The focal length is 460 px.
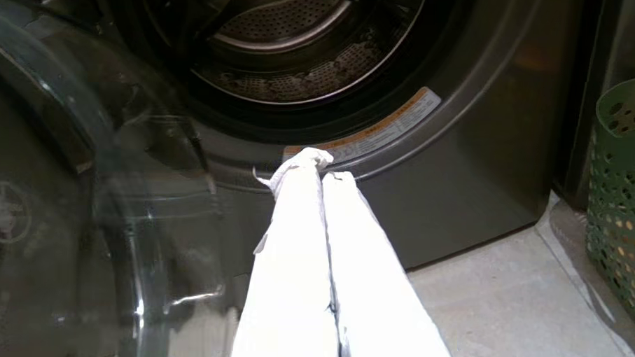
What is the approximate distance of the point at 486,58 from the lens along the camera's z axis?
0.63 metres

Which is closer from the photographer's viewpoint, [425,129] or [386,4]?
[425,129]

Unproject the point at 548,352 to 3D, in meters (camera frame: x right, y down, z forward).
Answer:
(0.352, 0.267, 0.712)

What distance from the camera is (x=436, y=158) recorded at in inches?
27.30

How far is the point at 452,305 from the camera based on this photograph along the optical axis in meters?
0.80

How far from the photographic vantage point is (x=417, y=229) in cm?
78.5

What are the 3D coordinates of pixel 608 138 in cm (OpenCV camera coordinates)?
(36.5, -4.9, 61.0)

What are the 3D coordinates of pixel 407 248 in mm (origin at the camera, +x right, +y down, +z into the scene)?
(155, 122, 812)

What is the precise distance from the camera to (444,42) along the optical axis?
616mm

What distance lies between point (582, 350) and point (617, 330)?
62 millimetres

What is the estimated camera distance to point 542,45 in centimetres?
62.0

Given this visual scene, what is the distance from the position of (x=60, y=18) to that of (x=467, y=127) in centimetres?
53.1

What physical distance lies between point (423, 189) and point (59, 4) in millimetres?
545

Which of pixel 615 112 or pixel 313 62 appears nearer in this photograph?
pixel 615 112

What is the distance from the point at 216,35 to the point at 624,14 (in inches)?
29.10

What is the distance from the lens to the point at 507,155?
72.9cm

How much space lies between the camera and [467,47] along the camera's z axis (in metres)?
0.62

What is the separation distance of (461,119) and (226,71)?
56.4 cm

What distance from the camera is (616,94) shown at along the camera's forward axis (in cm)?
66.0

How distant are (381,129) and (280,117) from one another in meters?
0.15

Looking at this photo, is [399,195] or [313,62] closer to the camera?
[399,195]
